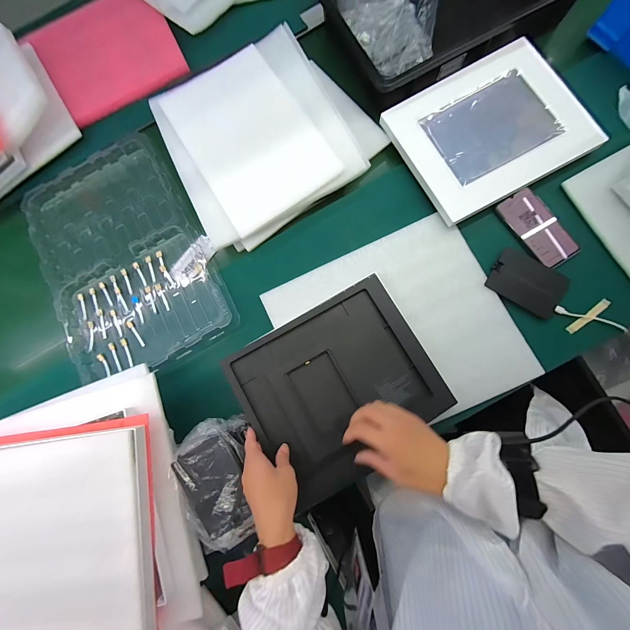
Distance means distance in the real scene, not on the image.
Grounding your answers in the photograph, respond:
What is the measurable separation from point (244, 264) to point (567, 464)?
0.53 m

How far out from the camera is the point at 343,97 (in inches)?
21.35

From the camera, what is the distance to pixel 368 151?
1.715 feet

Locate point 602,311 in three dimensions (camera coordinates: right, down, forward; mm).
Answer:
(493, -5, 478)

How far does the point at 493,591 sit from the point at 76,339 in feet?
2.35

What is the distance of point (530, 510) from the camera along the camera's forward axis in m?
0.26

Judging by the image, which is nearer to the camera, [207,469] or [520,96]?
[207,469]

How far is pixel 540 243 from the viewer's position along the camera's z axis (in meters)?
0.48

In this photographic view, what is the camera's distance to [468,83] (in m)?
0.52

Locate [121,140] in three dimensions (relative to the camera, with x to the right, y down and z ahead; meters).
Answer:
(-0.412, -0.371, 0.593)

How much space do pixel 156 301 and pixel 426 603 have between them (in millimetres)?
580

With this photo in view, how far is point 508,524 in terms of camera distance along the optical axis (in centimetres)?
26.8

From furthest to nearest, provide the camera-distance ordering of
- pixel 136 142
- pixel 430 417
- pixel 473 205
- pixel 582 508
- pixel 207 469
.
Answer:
pixel 136 142, pixel 473 205, pixel 430 417, pixel 207 469, pixel 582 508

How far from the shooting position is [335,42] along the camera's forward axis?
592mm

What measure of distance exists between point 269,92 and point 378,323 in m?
0.48

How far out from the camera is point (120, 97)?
61.0 cm

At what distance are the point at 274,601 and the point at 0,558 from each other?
0.38 m

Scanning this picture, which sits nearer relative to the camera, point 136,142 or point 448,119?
point 448,119

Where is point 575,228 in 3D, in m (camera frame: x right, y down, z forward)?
(0.455, -0.150, 0.487)

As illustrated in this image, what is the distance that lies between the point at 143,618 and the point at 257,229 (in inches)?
21.79

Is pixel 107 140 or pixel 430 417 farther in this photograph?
pixel 107 140

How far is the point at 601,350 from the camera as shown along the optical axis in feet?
3.02

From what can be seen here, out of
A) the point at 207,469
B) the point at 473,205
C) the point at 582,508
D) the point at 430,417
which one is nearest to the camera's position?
the point at 582,508
